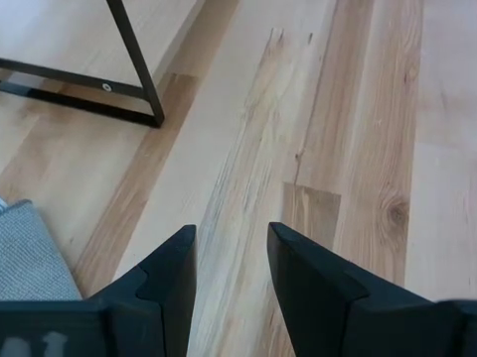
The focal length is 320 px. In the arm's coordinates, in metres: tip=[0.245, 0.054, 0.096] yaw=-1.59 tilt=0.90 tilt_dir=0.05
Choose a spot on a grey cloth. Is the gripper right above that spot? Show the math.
Grey cloth: at (6, 266)
Where the gripper would land: (233, 301)
Offset right in the image ~ -0.136 m
Offset up in the image ~ 0.016 m
Image right, in the arm's axes = (cos(yaw), sin(yaw)) = (cos(-1.59), sin(-1.59)) = (-0.019, -1.000)
Image up, in the arm's axes = (-sin(yaw), cos(yaw)) = (1.000, -0.019)
Move = offset right * image right + offset up * image up = -0.136 * (-0.019, -1.000) + 0.016 * (1.000, -0.019) = (0.019, 0.136) m
Target = tip + move = (0.245, 0.054) + (0.019, 0.136) = (0.264, 0.190) m
Distance to move = sqrt(0.019**2 + 0.136**2) = 0.137 m
Lined up (within 0.02 m)? 0.137 >= 0.02, so no
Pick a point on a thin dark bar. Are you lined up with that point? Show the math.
Thin dark bar: at (17, 89)
Where the gripper would land: (233, 301)
Offset right in the image ~ -0.198 m
Offset up in the image ~ 0.197 m
Image right, in the arm's axes = (cos(yaw), sin(yaw)) = (cos(-1.59), sin(-1.59)) = (-0.019, -1.000)
Image up, in the arm's axes = (-sin(yaw), cos(yaw)) = (1.000, -0.019)
Move = offset right * image right + offset up * image up = -0.198 * (-0.019, -1.000) + 0.197 * (1.000, -0.019) = (0.201, 0.194) m
Target = tip + move = (0.245, 0.054) + (0.201, 0.194) = (0.446, 0.248) m
Distance to move = sqrt(0.201**2 + 0.194**2) = 0.279 m
Lined up (within 0.02 m)? 0.279 >= 0.02, so no
